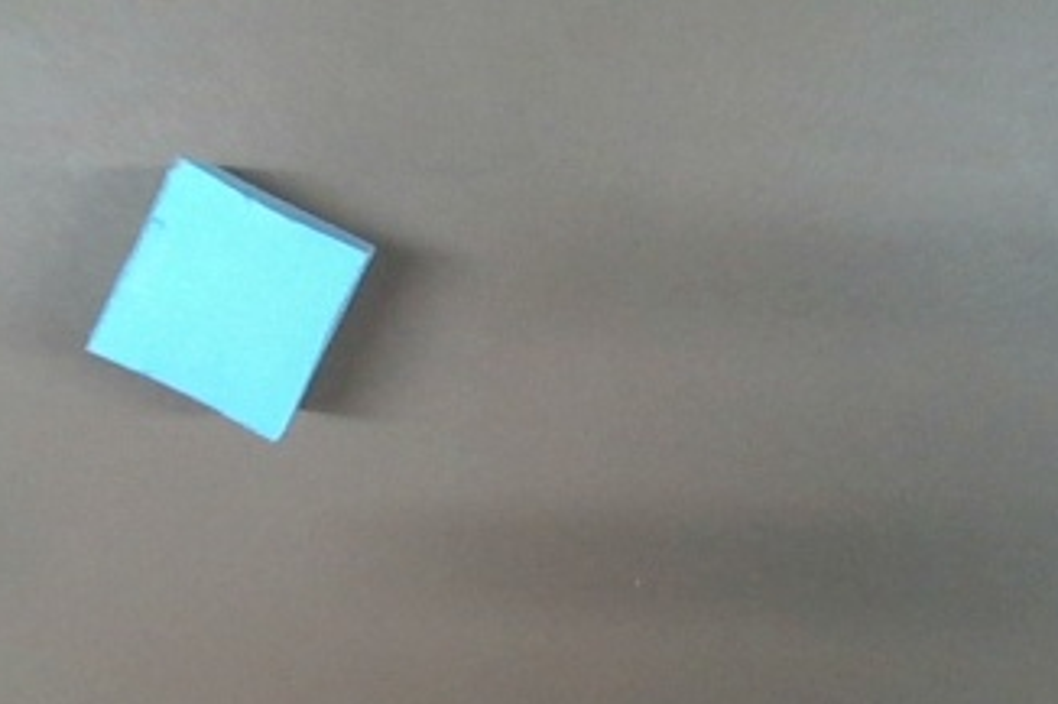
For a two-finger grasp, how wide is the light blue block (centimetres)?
5.9 centimetres
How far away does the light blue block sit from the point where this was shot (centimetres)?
34.5 centimetres
